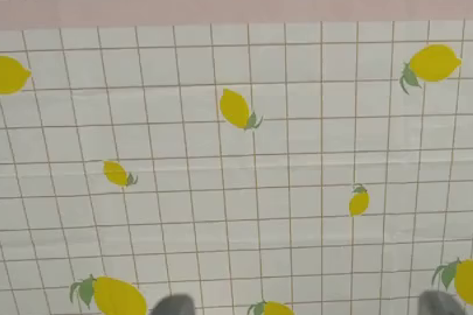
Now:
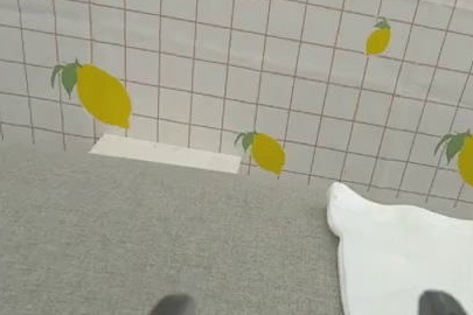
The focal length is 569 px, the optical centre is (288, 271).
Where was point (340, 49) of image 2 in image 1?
[326, 217]
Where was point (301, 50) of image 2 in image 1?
[292, 225]
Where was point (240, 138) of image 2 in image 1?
[251, 309]
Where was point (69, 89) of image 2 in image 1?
[87, 301]
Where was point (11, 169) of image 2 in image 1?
out of view
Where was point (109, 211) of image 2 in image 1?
out of view
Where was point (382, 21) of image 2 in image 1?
[359, 187]
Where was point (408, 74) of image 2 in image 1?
[391, 224]
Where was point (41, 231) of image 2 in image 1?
out of view
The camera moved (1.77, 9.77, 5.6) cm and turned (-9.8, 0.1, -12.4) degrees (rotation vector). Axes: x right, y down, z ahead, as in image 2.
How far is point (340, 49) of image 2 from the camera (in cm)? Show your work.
Same point in image 1: (326, 217)
Lens distortion: small
Corrected for the turn = (326, 217) rotated by (9.8, -0.1, 12.4) degrees = (348, 127)
Disparity in y = 127 - 49 = 78 px
Pixels from centre = 127 - 271 = -144 px
Depth = (focal length * move down - pixels from centre * move ahead) / disparity = (569 * 9.77 - (-144) * 5.6) / 78 = (5559.13 - (-806.4)) / 78 = 6365.53 / 78 = 81.6 cm
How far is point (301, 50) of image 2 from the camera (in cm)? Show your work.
Same point in image 1: (292, 225)
Lens distortion: small
Corrected for the turn = (292, 225) rotated by (9.8, -0.1, 12.4) degrees = (312, 127)
Disparity in y = 127 - 50 = 77 px
Pixels from centre = 127 - 271 = -144 px
Depth = (focal length * move down - pixels from centre * move ahead) / disparity = (569 * 9.77 - (-144) * 5.6) / 77 = (5559.13 - (-806.4)) / 77 = 6365.53 / 77 = 82.7 cm
